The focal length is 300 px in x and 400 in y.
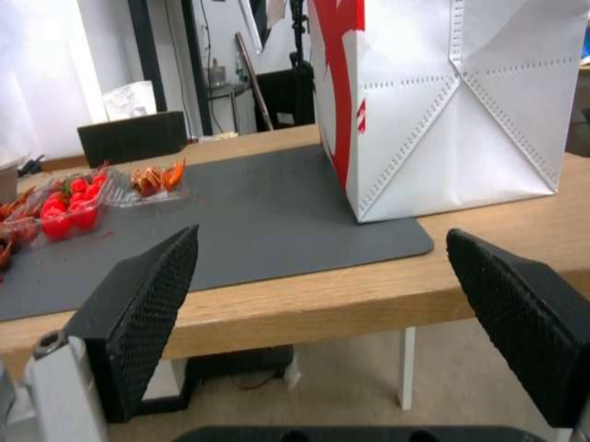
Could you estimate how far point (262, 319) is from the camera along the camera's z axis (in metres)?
0.213

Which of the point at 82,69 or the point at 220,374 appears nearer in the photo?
the point at 82,69

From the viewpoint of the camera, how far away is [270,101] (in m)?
2.723

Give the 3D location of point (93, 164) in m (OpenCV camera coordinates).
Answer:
(-0.513, -0.109, 0.745)

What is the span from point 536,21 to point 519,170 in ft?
0.320

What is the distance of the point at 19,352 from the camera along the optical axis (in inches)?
8.61

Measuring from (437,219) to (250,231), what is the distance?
189mm

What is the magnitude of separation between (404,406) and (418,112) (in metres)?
0.986

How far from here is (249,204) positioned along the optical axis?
39.0 centimetres

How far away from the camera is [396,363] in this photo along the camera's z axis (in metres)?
1.189

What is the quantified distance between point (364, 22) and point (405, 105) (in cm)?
6.5

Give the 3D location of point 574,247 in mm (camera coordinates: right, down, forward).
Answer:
(208, 14, 222)

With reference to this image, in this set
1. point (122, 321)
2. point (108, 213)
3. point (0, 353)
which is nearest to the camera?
point (122, 321)

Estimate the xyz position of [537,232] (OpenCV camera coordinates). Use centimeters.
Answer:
(20.0, 0.7, 24.6)

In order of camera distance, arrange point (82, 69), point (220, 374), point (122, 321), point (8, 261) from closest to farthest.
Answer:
point (122, 321)
point (8, 261)
point (82, 69)
point (220, 374)

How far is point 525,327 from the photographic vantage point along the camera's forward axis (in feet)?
0.261

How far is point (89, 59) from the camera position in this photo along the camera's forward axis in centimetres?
76.8

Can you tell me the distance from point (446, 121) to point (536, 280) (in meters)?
0.219

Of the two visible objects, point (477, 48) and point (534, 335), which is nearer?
point (534, 335)

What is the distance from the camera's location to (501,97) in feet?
0.880

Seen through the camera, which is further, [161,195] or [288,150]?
[288,150]

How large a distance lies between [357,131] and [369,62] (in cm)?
4.4

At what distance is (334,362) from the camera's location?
1229mm
